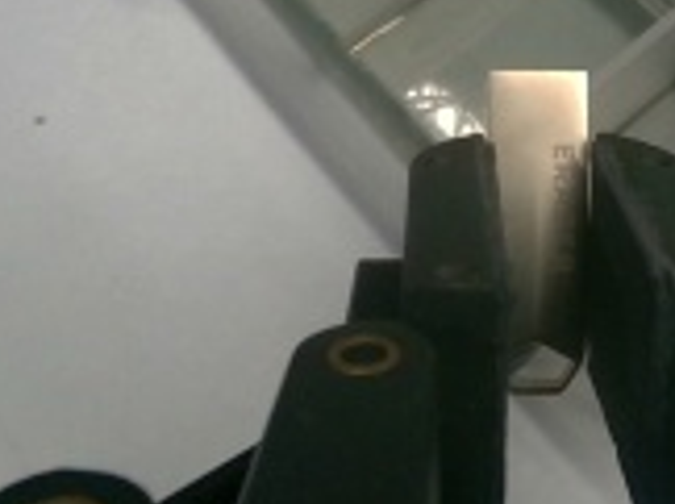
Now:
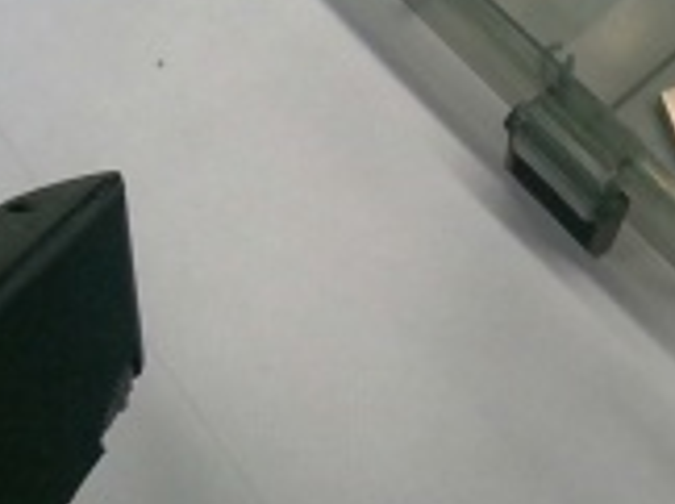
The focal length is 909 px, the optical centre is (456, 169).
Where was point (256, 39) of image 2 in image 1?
[148, 96]
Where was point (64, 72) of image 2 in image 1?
out of view
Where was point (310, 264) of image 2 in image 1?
[198, 362]
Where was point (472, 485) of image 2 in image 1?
out of view
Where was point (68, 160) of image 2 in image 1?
out of view
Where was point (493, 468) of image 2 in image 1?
out of view
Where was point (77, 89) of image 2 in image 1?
out of view
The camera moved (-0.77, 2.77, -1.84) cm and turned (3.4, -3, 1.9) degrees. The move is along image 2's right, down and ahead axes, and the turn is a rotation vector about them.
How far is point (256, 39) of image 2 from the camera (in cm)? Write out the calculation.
Same point in image 1: (148, 96)
Lens distortion: small
Without the rotation = (148, 96) rotated by (-3.4, 3, -1.9) degrees = (200, 160)
Parallax in y = 160 - 39 = 121 px
Pixels from centre = 160 - 169 = -9 px
Depth = (focal length × move down - pixels from centre × move ahead) / parallax = (909 × 2.77 - (-9) × (-1.84)) / 121 = (2517.93 - 16.56) / 121 = 2501.37 / 121 = 20.7 cm
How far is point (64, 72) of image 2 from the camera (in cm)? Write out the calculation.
Same point in image 1: out of view, so can't triangulate
Depth by eye ≈ 20.9 cm
